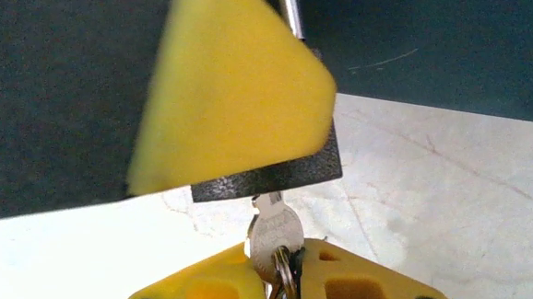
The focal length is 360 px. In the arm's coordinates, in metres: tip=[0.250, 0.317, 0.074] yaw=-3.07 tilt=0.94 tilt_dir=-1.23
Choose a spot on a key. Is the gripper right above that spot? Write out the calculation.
Key: at (271, 226)
Where the gripper would land: (283, 260)
Error right in the picture ≈ 0.003 m
Error up in the picture ≈ 0.007 m
Picture right, in the arm's axes = (cos(yaw), sin(yaw)) = (cos(-3.07), sin(-3.07)) = (-0.997, -0.072)
Picture up, in the arm's axes = (-sin(yaw), cos(yaw)) = (0.072, -0.997)
Move = error right * picture right + error up * picture up = 0.003 * (-0.997, -0.072) + 0.007 * (0.072, -0.997) = (-0.002, -0.007) m
Target = tip + move = (0.250, 0.317) + (-0.002, -0.007) = (0.248, 0.310) m
Distance to move = sqrt((-0.002)^2 + (-0.007)^2) = 0.007 m
Lined up (within 0.02 m)? 0.007 < 0.02, so yes
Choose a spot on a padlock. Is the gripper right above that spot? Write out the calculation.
Padlock: at (305, 165)
Where the gripper would land: (283, 260)
Error right in the picture ≈ 0.015 m
Error up in the picture ≈ 0.016 m
Picture right, in the arm's axes = (cos(yaw), sin(yaw)) = (cos(-3.07), sin(-3.07)) = (-0.997, -0.072)
Picture up, in the arm's axes = (-sin(yaw), cos(yaw)) = (0.072, -0.997)
Move = error right * picture right + error up * picture up = 0.015 * (-0.997, -0.072) + 0.016 * (0.072, -0.997) = (-0.014, -0.017) m
Target = tip + move = (0.250, 0.317) + (-0.014, -0.017) = (0.236, 0.300) m
Distance to move = sqrt((-0.014)^2 + (-0.017)^2) = 0.022 m
Lined up (within 0.02 m)? 0.022 >= 0.02, so no
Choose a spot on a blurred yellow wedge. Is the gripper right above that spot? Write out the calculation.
Blurred yellow wedge: at (227, 77)
Where the gripper would land: (283, 260)
Error right in the picture ≈ 0.012 m (measured parallel to the ground, though from here the point appears left of the landing spot)
Error up in the picture ≈ 0.020 m
Picture right, in the arm's axes = (cos(yaw), sin(yaw)) = (cos(-3.07), sin(-3.07)) = (-0.997, -0.072)
Picture up, in the arm's axes = (-sin(yaw), cos(yaw)) = (0.072, -0.997)
Move = error right * picture right + error up * picture up = 0.012 * (-0.997, -0.072) + 0.020 * (0.072, -0.997) = (-0.011, -0.021) m
Target = tip + move = (0.250, 0.317) + (-0.011, -0.021) = (0.239, 0.296) m
Distance to move = sqrt((-0.011)^2 + (-0.021)^2) = 0.024 m
Lined up (within 0.02 m)? 0.024 >= 0.02, so no
